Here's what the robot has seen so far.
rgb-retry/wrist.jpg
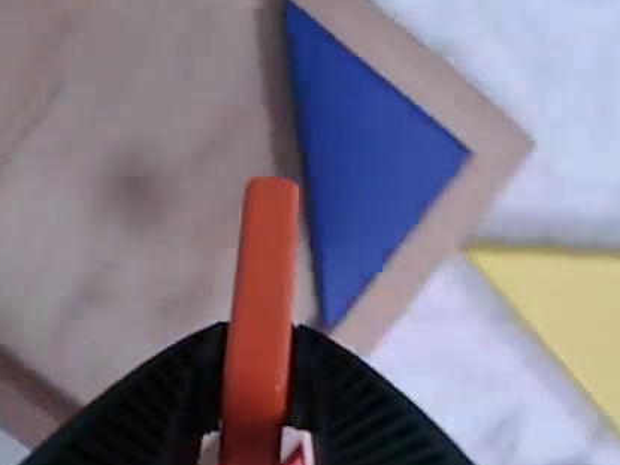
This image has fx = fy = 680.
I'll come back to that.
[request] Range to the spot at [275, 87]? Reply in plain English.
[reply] Estimated at 14.7 cm.
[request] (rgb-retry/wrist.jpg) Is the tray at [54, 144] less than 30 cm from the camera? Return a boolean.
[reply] True
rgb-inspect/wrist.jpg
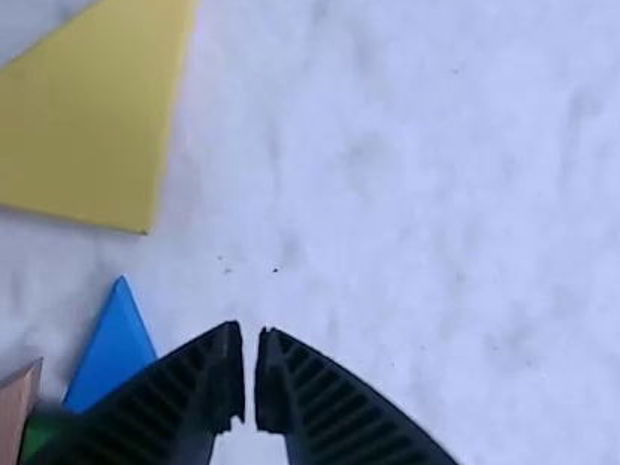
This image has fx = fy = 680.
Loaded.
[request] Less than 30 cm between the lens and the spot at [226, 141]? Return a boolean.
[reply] True
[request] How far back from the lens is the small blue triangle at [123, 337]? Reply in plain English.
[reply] It's roughly 16.2 cm from the lens.
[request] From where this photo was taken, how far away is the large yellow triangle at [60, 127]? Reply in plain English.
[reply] Estimated at 15.1 cm.
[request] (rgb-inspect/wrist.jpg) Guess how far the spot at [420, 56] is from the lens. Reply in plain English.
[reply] Roughly 16.2 cm.
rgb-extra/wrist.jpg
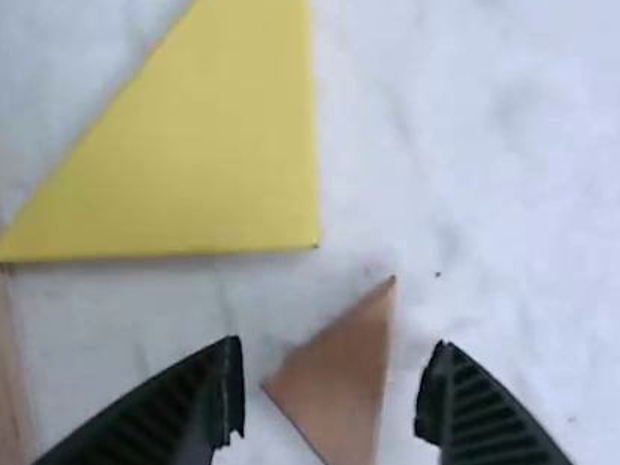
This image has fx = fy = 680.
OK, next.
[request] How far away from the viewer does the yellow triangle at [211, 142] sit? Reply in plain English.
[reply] Approximately 13.1 cm.
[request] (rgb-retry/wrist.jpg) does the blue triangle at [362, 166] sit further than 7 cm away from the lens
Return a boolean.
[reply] True
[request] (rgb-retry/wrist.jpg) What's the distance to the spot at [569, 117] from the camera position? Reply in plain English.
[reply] Approximately 15.9 cm.
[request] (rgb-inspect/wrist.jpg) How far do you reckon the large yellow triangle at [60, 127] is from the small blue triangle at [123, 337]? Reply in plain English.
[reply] Straight line: 5.2 cm.
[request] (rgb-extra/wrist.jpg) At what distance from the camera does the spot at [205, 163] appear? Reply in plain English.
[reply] The camera is 13.2 cm from the spot at [205, 163].
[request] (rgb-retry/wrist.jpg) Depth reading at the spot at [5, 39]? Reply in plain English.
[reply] 14.0 cm from the camera.
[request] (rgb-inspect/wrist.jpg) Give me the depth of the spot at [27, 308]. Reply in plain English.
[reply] The depth is 16.4 cm.
